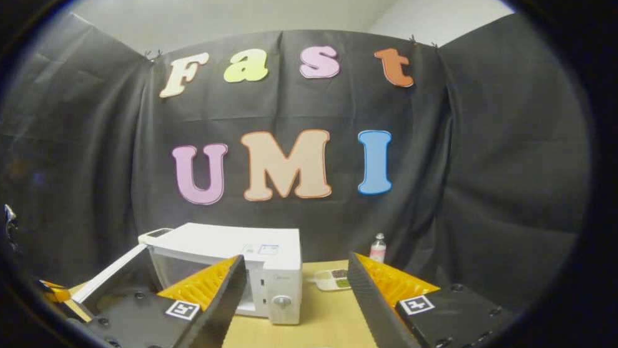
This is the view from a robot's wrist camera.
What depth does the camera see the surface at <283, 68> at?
83.9 centimetres

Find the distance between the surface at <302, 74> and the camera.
84.2 centimetres

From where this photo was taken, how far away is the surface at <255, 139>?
81.8 centimetres

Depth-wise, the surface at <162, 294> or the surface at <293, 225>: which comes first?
The surface at <162, 294>

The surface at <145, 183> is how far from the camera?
77.0 centimetres

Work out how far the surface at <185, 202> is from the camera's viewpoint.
79.4 centimetres

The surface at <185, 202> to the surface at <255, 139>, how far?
47.3 centimetres

